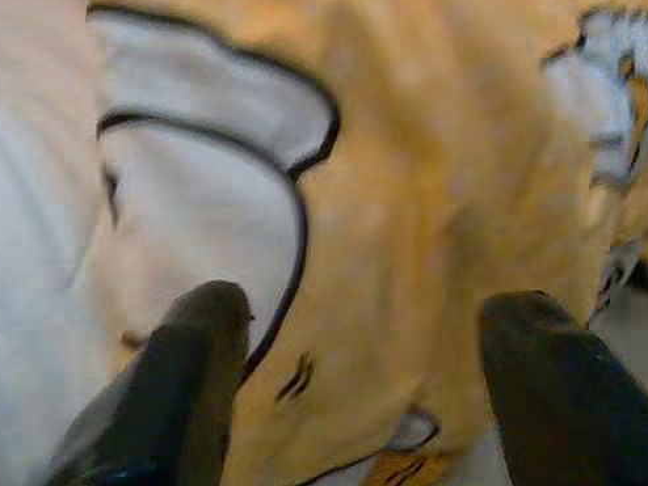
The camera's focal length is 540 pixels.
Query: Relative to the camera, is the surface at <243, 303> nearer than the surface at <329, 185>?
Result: Yes.
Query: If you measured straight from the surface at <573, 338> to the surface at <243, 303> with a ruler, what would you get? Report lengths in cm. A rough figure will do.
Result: Approximately 6 centimetres.
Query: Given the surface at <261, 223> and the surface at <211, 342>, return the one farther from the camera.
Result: The surface at <261, 223>.
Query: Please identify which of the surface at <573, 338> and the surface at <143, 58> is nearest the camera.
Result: The surface at <573, 338>.
